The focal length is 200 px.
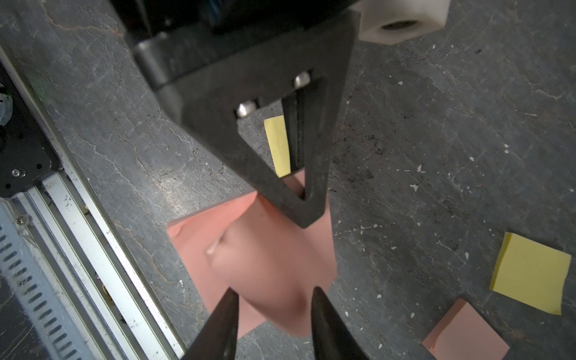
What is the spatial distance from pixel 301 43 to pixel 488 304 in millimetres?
403

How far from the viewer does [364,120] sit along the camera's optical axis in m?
0.271

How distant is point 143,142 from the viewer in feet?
0.835

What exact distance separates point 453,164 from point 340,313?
242 mm

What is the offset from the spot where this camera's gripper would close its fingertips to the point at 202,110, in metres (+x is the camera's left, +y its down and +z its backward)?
(0.021, -0.068, 0.041)

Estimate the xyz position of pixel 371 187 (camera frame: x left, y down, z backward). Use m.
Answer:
(-0.125, 0.009, -0.268)

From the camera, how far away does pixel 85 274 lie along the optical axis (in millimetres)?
244

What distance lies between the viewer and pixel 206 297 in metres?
0.099

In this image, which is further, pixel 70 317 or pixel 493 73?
pixel 493 73

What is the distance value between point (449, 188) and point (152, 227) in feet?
1.290

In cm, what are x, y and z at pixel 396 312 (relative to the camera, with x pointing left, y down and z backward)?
(-15.7, 16.3, -26.6)

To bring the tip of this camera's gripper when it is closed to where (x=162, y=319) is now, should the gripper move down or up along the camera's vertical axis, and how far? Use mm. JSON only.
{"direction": "down", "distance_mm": 109}

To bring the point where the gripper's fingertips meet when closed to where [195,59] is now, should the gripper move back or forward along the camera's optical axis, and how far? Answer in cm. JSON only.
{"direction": "back", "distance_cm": 4.6}

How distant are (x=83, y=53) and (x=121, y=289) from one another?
279mm

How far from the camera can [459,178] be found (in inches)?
10.84

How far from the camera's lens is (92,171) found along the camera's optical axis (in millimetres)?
250

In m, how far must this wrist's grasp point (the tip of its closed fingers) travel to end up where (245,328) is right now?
0.036

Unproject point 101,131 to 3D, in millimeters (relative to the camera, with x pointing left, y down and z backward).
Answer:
(220, -57, -252)

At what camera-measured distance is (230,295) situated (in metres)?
0.086

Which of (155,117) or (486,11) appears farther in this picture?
(486,11)

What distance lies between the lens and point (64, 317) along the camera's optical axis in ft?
0.786

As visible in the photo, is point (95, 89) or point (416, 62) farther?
point (416, 62)

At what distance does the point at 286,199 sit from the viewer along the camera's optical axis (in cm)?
8.9

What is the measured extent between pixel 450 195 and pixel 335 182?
160mm

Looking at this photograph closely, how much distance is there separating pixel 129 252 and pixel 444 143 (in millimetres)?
433
